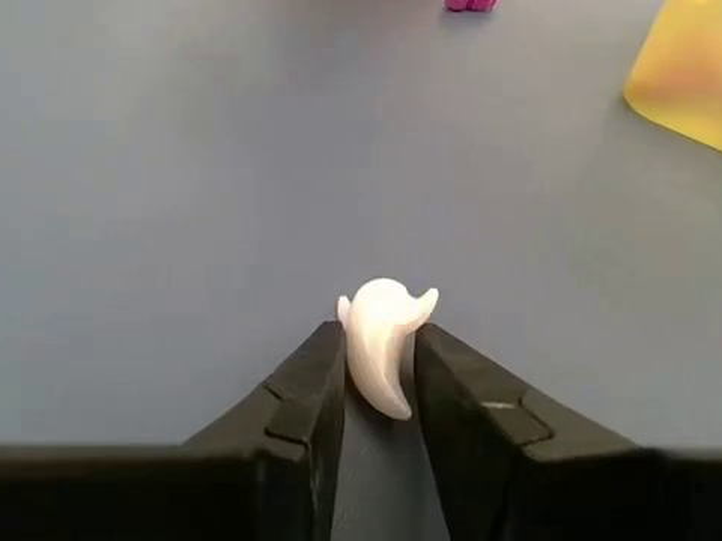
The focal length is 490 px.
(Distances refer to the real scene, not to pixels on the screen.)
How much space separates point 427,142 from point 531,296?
6.7cm

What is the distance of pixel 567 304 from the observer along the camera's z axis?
0.13 m

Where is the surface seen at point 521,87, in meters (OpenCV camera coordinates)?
(0.066, -0.075, 0.206)

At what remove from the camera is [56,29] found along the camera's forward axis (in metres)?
0.18

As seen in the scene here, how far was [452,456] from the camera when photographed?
0.09m

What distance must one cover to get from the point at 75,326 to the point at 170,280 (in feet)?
0.07

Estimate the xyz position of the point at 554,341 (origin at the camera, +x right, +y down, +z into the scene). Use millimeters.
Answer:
(46, 17, 121)

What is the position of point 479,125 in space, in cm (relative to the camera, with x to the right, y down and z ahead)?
(4.3, -5.3, 18.1)

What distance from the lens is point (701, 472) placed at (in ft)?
0.12

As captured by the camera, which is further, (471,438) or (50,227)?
(50,227)

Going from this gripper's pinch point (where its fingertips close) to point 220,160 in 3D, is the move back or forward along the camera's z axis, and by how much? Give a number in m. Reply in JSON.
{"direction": "forward", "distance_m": 0.036}

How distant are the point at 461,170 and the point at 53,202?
0.12 metres

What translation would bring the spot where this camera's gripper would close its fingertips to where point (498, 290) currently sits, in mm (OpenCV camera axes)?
(31, -13, 19)

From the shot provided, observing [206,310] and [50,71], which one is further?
[50,71]

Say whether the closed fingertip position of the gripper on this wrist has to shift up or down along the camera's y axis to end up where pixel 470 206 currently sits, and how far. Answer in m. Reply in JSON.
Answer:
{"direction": "up", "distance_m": 0.038}

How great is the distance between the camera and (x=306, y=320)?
0.369ft

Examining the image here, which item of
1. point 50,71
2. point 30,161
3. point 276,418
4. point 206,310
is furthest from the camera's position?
point 50,71

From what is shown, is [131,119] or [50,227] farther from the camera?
[131,119]

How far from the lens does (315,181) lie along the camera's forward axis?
14.6 centimetres

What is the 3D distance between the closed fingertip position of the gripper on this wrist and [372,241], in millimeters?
36

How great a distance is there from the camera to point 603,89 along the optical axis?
217 millimetres

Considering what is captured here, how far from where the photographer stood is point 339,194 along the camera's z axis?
0.14 m

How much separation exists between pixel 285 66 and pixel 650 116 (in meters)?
0.16

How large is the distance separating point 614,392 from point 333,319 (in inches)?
2.59

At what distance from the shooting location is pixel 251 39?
19.9 cm

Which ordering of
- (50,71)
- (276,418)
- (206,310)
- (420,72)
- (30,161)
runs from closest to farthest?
(276,418) → (206,310) → (30,161) → (50,71) → (420,72)

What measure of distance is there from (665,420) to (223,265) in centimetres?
10.7
